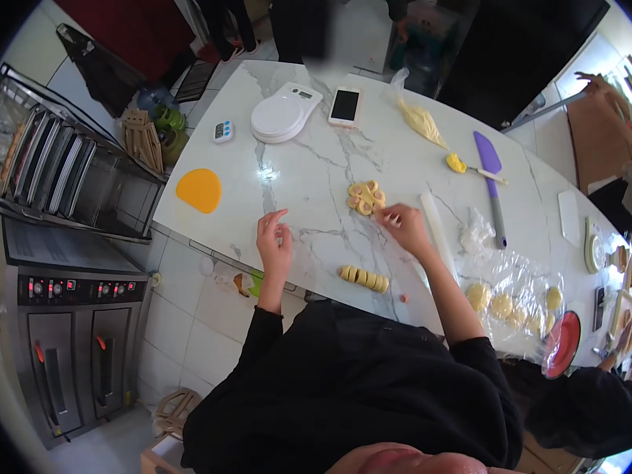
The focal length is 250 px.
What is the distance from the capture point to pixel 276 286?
42.4 centimetres

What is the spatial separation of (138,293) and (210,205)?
1162 mm

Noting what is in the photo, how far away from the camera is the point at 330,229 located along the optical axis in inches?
20.83

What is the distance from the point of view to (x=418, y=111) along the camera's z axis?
51.5cm

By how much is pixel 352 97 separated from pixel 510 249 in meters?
0.575

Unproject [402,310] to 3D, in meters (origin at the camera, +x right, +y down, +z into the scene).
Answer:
(0.184, 0.157, 0.484)

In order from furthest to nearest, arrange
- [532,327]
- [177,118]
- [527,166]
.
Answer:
[177,118], [527,166], [532,327]

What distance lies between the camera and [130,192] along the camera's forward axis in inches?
68.10

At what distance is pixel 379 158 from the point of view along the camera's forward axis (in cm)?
54.4

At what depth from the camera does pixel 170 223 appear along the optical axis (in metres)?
0.569

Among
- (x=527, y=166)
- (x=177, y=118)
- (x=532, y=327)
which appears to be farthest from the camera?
(x=177, y=118)

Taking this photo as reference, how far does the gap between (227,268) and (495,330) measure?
3.443ft

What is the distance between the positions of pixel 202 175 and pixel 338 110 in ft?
1.280

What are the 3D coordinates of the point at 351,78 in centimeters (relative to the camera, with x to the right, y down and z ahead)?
(9.8, -46.6, 60.0)

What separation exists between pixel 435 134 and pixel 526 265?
42.4 centimetres

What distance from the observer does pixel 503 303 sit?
0.426 meters

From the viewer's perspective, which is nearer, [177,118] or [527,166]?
[527,166]

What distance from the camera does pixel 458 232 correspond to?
49.5 centimetres

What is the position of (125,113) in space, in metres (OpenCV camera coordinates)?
(-1.401, -0.906, 1.198)

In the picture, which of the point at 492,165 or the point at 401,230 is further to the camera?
the point at 492,165

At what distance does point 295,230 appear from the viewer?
539 mm

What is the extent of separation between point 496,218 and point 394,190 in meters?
0.276
